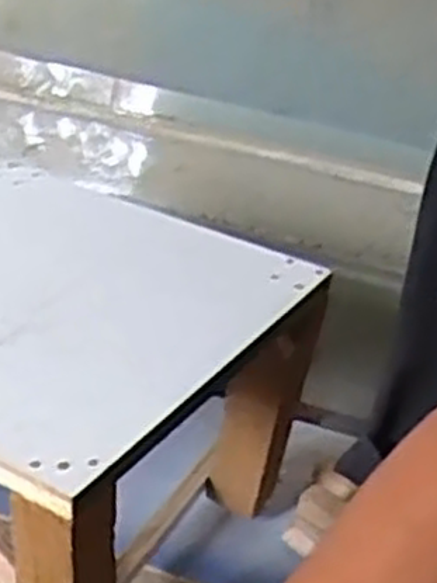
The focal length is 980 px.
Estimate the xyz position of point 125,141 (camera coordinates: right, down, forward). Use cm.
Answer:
(-9.1, -14.5, 96.5)

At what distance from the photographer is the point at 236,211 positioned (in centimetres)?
93.7

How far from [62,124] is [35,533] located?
0.580m

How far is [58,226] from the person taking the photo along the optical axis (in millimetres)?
683

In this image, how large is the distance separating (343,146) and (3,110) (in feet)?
1.117

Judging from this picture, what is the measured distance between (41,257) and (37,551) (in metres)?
0.213

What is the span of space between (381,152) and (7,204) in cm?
35.8

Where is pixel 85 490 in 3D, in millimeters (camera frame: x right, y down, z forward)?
(-65, 98, 472)

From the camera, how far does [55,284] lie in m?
0.621

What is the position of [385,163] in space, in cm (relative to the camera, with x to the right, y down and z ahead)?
(14.8, -11.2, 90.5)

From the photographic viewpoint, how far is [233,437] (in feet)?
2.315

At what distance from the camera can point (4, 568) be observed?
60.2 cm

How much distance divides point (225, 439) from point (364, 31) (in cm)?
41.1

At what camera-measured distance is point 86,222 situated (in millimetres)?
698

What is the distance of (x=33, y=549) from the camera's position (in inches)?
19.60

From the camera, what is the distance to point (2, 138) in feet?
3.281

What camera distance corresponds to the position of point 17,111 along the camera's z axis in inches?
39.04
